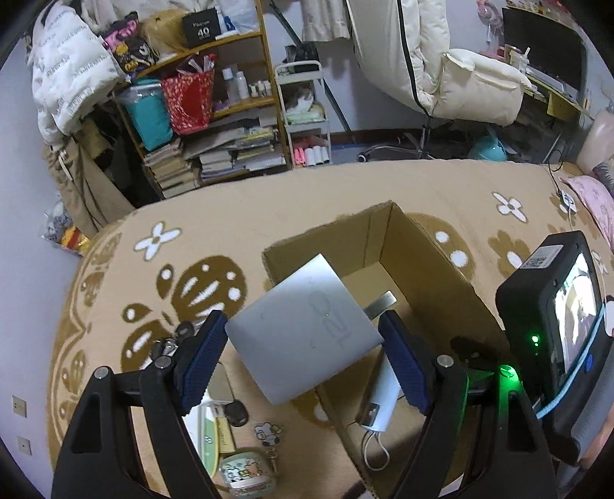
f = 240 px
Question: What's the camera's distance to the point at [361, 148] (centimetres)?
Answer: about 128.0 centimetres

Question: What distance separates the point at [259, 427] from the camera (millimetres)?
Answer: about 201 millimetres

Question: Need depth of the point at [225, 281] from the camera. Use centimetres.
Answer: about 31.5 centimetres

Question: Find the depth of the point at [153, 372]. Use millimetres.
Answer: about 62 millimetres

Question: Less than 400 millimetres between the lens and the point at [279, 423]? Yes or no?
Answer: yes

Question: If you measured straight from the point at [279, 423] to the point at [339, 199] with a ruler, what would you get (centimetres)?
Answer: about 34.7 centimetres

